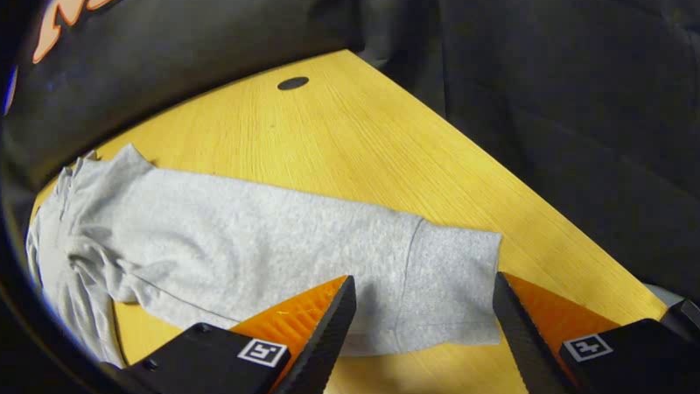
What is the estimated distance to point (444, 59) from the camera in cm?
67.1

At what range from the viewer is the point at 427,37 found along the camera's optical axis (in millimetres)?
629

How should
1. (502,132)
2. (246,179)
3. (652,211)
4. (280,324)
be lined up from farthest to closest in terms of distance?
(502,132) > (652,211) > (246,179) > (280,324)

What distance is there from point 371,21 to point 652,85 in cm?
65.5

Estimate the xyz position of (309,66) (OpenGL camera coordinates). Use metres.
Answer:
(-0.095, 0.286, -0.501)

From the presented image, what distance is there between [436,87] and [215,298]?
0.819 meters

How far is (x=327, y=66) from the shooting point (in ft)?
1.571

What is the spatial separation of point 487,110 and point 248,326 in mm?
761

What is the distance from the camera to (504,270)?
0.516 feet

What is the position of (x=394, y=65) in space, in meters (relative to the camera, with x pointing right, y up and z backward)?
(0.102, 0.391, -0.657)

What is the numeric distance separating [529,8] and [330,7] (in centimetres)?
44.1

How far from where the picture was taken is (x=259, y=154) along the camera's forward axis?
29.4cm

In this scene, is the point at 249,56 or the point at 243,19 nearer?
the point at 243,19

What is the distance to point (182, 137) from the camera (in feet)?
1.232

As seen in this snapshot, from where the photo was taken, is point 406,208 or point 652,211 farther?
point 652,211

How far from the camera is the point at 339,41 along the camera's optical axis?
0.553 meters

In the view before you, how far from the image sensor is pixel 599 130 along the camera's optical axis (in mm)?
409

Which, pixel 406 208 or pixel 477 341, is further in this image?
pixel 406 208

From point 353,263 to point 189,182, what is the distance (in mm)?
219

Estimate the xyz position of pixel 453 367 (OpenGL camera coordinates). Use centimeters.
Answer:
(4.9, -11.5, -12.7)

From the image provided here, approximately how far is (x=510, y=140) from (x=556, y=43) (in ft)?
1.093

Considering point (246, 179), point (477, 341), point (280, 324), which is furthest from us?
point (246, 179)

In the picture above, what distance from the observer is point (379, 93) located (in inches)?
14.23
